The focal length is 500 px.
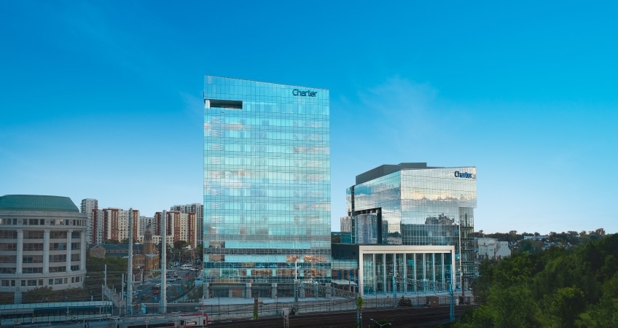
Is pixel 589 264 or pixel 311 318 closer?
pixel 589 264

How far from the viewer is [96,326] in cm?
6334

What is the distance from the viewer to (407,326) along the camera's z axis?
229 feet

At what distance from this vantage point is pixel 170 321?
67.4 meters

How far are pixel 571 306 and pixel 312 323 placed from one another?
1615 inches

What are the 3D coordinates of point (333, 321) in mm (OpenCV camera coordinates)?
(3632, 23363, 74938)

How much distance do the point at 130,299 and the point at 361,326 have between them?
33515mm

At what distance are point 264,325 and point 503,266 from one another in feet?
112

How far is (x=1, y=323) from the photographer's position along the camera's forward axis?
70.6 meters

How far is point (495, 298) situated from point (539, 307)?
140 inches

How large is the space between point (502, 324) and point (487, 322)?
10.2ft

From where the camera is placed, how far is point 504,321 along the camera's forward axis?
138 ft

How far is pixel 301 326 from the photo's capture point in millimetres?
69625

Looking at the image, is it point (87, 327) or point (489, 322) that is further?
point (87, 327)

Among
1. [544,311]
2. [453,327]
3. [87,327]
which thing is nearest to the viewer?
[544,311]

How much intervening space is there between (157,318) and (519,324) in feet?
156

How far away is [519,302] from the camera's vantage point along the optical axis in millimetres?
42000

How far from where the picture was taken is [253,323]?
74000 millimetres

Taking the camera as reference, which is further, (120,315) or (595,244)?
(120,315)

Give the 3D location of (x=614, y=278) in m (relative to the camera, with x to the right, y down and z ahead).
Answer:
(22.57, 8.47, 37.19)

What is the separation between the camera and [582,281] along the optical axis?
4178 centimetres

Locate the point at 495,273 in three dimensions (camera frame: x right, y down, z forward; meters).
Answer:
(24.28, 14.25, 65.44)

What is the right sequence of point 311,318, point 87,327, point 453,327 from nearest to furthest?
point 453,327
point 87,327
point 311,318
